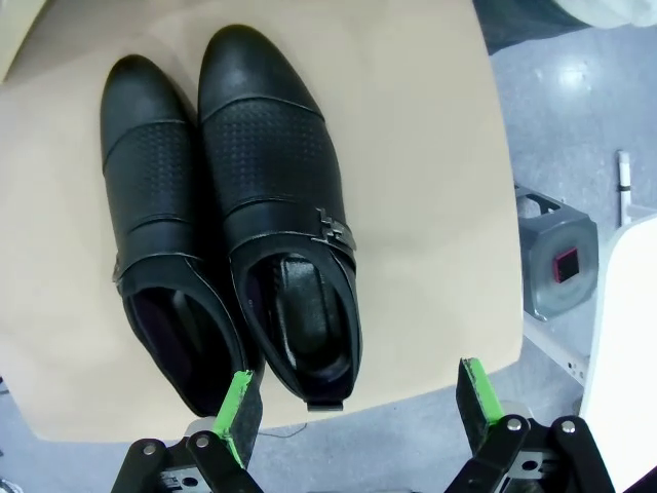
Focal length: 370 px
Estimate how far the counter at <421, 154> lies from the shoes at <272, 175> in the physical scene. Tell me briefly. 13.2 centimeters or so.
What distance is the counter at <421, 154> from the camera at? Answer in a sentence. The depth is 28.5 centimeters.
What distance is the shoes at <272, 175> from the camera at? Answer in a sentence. The camera is 21.6 centimeters from the shoes at <272, 175>.
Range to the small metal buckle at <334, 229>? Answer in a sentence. It's 21.8 centimeters away.
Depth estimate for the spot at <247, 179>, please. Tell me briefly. 21.2 centimeters or so.
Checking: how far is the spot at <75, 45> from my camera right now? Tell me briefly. Roughly 23.6 centimeters from the viewpoint.
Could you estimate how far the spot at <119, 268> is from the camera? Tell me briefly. 20.4 centimeters or so.
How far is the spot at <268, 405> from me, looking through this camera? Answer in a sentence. That's 33.3 centimeters.
